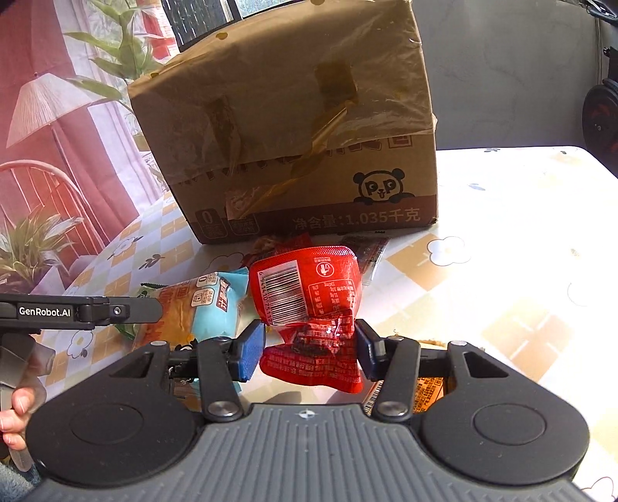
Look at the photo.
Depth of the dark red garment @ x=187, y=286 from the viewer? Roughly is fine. no dark red garment in this image
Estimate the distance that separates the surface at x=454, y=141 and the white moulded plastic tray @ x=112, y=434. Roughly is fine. white moulded plastic tray not found
nearer the camera? the surface at x=441, y=70 or the surface at x=526, y=346 the surface at x=526, y=346
Find a red snack packet and give the pixel. x=309, y=294
Let me check the distance from the surface at x=483, y=130 to the surface at x=115, y=341. Roughly is fine. 167 centimeters
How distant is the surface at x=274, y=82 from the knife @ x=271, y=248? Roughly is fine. knife not visible
